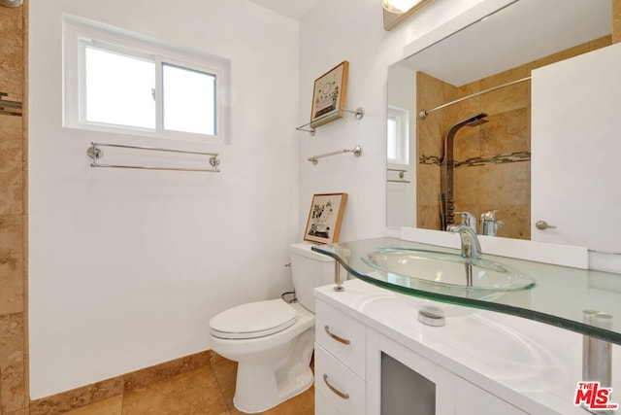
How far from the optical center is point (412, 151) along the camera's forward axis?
4.02 ft

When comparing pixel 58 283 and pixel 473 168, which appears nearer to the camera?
pixel 473 168

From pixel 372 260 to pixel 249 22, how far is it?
182 cm

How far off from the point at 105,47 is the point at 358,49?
4.70 feet

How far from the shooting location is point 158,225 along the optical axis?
1522 millimetres

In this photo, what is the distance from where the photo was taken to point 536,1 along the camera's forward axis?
2.80ft

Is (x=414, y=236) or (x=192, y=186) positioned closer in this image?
(x=414, y=236)

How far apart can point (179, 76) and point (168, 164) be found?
623 mm

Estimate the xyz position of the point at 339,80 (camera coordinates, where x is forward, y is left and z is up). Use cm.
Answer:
(157, -17, 76)

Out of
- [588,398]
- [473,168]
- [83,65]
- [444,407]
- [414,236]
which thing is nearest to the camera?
[588,398]

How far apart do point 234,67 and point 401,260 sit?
1.61 metres

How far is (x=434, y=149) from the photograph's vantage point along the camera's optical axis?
1.14m

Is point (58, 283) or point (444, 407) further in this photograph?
point (58, 283)

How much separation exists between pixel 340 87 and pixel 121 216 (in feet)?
4.69

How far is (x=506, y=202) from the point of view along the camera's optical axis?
35.5 inches

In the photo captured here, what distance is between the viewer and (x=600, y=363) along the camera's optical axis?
43cm

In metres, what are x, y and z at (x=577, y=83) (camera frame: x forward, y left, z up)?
(0.75, -0.77, 0.36)

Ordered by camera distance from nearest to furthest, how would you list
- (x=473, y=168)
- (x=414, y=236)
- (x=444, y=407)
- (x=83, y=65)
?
(x=444, y=407) → (x=473, y=168) → (x=414, y=236) → (x=83, y=65)

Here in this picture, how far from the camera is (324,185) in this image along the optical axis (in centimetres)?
174

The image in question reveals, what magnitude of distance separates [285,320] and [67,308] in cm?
110

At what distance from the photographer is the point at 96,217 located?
4.51 ft

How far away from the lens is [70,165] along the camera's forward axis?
4.32 ft

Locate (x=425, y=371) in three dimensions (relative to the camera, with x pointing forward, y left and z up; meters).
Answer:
(0.61, -0.27, -0.38)
